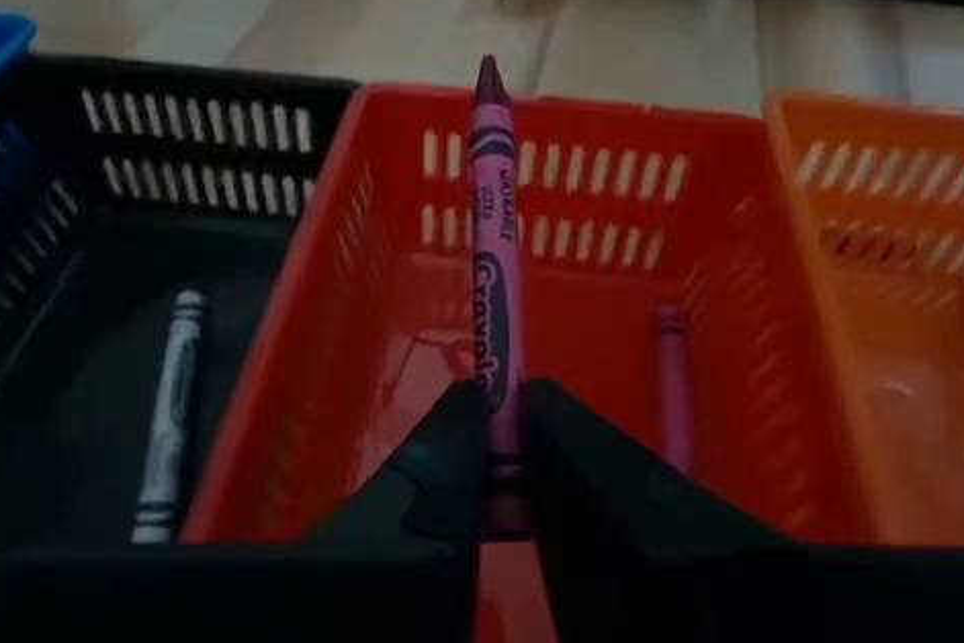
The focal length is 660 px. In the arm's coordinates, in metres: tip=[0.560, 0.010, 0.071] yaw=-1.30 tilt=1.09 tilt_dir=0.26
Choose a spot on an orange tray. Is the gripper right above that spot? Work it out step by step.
Orange tray: at (924, 312)
Where the gripper would land: (504, 407)
Error right in the image: about 0.141 m
Error up in the image: about 0.074 m
Image right, in the arm's axes = (cos(yaw), sin(yaw)) = (cos(-1.30), sin(-1.30)) = (0.267, -0.964)
Image up, in the arm's axes = (-sin(yaw), cos(yaw)) = (0.964, 0.267)
Move = error right * image right + error up * image up = 0.141 * (0.267, -0.964) + 0.074 * (0.964, 0.267) = (0.109, -0.116) m
Target = tip + move = (0.560, 0.010) + (0.109, -0.116) = (0.669, -0.106) m
Length of the move = sqrt(0.109^2 + (-0.116)^2) = 0.159 m
Lined up (within 0.02 m)? 0.159 >= 0.02, so no
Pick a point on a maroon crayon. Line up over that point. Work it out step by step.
Maroon crayon: at (492, 230)
Where the gripper would land: (504, 407)
Error right in the image: about -0.002 m
Error up in the image: about 0.023 m
Image right, in the arm's axes = (cos(yaw), sin(yaw)) = (cos(-1.30), sin(-1.30)) = (0.267, -0.964)
Image up, in the arm's axes = (-sin(yaw), cos(yaw)) = (0.964, 0.267)
Move = error right * image right + error up * image up = -0.002 * (0.267, -0.964) + 0.023 * (0.964, 0.267) = (0.022, 0.008) m
Target = tip + move = (0.560, 0.010) + (0.022, 0.008) = (0.582, 0.018) m
Length of the move = sqrt(0.022^2 + 0.008^2) = 0.023 m
Already lined up (within 0.02 m)? 0.023 >= 0.02, so no
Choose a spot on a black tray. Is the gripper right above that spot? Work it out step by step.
Black tray: at (46, 332)
Where the gripper would land: (504, 407)
Error right in the image: about -0.128 m
Error up in the image: about 0.065 m
Image right, in the arm's axes = (cos(yaw), sin(yaw)) = (cos(-1.30), sin(-1.30)) = (0.267, -0.964)
Image up, in the arm's axes = (-sin(yaw), cos(yaw)) = (0.964, 0.267)
Move = error right * image right + error up * image up = -0.128 * (0.267, -0.964) + 0.065 * (0.964, 0.267) = (0.028, 0.141) m
Target = tip + move = (0.560, 0.010) + (0.028, 0.141) = (0.588, 0.151) m
Length of the move = sqrt(0.028^2 + 0.141^2) = 0.144 m
Lined up (within 0.02 m)? 0.144 >= 0.02, so no
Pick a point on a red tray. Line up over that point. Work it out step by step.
Red tray: at (389, 312)
Where the gripper would land: (504, 407)
Error right in the image: about -0.025 m
Error up in the image: about 0.072 m
Image right, in the arm's axes = (cos(yaw), sin(yaw)) = (cos(-1.30), sin(-1.30)) = (0.267, -0.964)
Image up, in the arm's axes = (-sin(yaw), cos(yaw)) = (0.964, 0.267)
Move = error right * image right + error up * image up = -0.025 * (0.267, -0.964) + 0.072 * (0.964, 0.267) = (0.063, 0.043) m
Target = tip + move = (0.560, 0.010) + (0.063, 0.043) = (0.623, 0.053) m
Length of the move = sqrt(0.063^2 + 0.043^2) = 0.076 m
Already lined up (within 0.02 m)? 0.076 >= 0.02, so no
